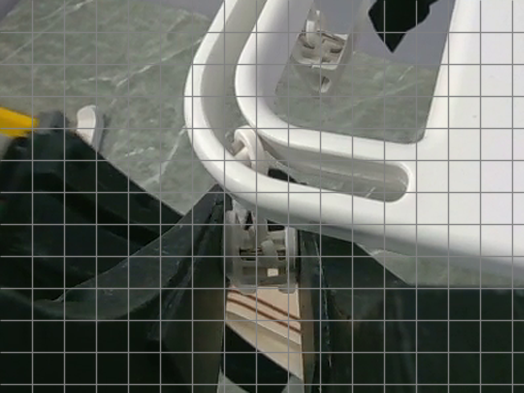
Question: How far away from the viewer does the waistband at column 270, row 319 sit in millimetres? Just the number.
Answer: 198

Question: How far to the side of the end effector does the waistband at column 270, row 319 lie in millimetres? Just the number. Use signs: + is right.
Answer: +1

